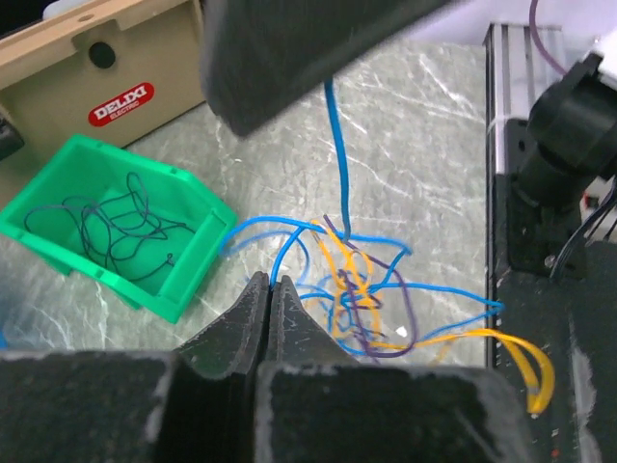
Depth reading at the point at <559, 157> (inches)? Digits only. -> 15
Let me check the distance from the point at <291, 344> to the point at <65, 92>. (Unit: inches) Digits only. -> 16
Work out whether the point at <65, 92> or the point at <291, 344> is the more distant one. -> point at <65, 92>
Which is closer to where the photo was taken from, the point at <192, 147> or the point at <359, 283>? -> point at <359, 283>
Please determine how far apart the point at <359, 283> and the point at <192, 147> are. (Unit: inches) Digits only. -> 10
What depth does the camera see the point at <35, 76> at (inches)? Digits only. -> 14
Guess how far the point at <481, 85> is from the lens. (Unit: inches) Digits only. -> 21
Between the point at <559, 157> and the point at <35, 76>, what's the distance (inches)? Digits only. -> 19
